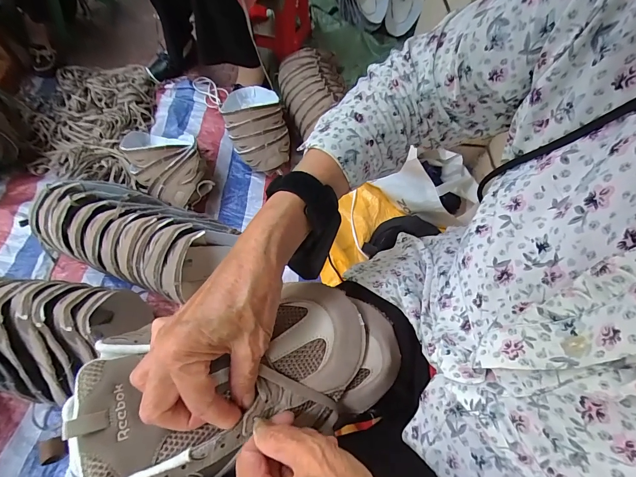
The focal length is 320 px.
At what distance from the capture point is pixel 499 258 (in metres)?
0.23

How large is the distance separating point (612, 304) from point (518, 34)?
17.3cm

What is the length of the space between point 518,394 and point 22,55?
171.1cm

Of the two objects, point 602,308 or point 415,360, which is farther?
point 415,360

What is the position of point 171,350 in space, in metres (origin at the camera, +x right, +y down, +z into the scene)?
(-0.089, 0.068, 0.194)

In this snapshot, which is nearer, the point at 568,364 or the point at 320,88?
the point at 568,364

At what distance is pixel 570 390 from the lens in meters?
0.18

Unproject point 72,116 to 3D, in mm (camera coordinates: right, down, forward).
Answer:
(-779, -387, 1021)

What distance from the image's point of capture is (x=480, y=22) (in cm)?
22.9

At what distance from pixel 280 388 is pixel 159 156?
752mm

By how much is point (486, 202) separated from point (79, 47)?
73.42 inches

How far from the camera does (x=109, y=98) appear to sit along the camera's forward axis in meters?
1.07

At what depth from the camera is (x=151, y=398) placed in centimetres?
21.4

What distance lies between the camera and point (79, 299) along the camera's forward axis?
62.5 centimetres

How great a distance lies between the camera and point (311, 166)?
0.829 ft

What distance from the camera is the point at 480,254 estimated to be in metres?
0.25

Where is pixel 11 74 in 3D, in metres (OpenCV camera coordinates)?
(-1.088, -0.583, 1.142)

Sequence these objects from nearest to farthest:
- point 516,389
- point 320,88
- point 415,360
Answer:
1. point 516,389
2. point 415,360
3. point 320,88

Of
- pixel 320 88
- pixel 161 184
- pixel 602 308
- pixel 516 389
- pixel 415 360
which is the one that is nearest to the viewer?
pixel 602 308

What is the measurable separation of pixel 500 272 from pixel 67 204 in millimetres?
839

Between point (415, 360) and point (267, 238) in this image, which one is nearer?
point (267, 238)

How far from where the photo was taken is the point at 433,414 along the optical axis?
263 mm

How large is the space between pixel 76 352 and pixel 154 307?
7.61 inches
